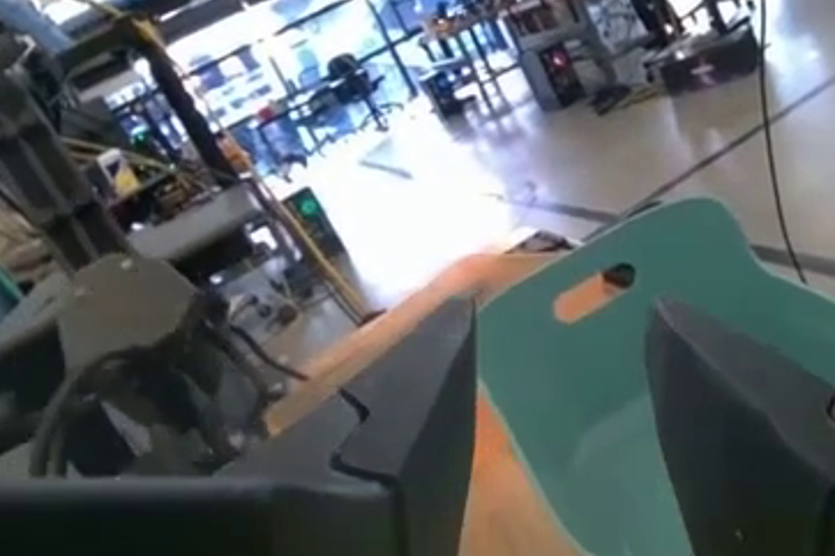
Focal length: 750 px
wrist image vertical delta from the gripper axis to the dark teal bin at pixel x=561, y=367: 0.217 m down.
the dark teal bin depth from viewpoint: 0.484 m.
